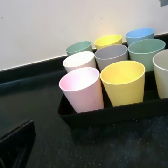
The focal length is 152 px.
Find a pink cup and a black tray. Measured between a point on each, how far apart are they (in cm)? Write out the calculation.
Pink cup: pixel (82, 88), depth ~ 24.2 cm
Black tray: pixel (130, 112), depth ~ 26.0 cm
Offset in the image plane ~ 9.0 cm
Depth offset = 26.0 - 24.2 = 1.8 cm
Distance = sqrt(offset in the image plane**2 + depth offset**2) = sqrt(9.0**2 + 1.8**2) = 9.2 cm
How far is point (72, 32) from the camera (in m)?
0.464
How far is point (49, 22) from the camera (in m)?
0.448
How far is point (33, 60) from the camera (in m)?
0.513
